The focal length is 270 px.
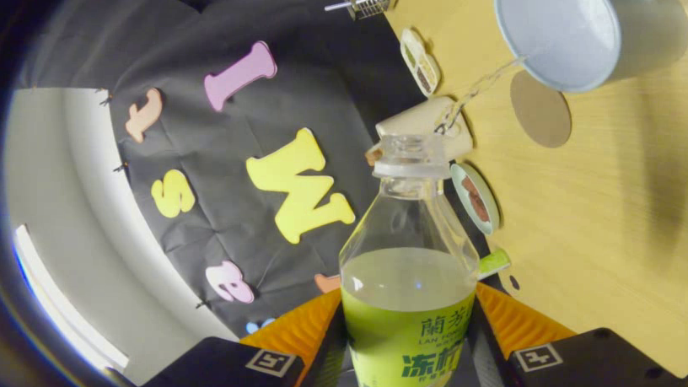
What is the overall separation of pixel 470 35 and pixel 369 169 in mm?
550

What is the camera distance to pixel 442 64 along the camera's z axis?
1.693ft

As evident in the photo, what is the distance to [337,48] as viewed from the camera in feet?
2.347

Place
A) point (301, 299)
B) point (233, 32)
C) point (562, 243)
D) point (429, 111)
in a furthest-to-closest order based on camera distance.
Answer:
point (301, 299) > point (233, 32) > point (429, 111) > point (562, 243)

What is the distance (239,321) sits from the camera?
1.217 m

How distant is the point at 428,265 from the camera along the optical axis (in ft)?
0.322

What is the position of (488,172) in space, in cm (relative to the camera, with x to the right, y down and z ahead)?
(33.4, -5.4, 56.7)

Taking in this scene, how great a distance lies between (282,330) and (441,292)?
0.070m

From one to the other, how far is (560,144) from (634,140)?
133mm

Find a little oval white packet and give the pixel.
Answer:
(419, 61)

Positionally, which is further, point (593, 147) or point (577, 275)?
point (577, 275)

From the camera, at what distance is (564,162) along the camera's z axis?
0.248m

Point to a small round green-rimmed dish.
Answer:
(476, 198)

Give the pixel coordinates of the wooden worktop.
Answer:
(662, 201)

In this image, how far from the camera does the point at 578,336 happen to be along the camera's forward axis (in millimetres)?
54

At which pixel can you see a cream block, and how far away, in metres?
[422,118], 0.461 metres

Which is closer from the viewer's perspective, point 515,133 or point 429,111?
point 515,133

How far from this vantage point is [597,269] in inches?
9.44

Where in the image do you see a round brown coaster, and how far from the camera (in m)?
(541, 110), 0.248 m

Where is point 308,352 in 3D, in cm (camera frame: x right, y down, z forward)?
(-1.8, 7.0, 8.7)

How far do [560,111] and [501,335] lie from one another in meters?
0.271

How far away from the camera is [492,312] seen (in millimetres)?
97
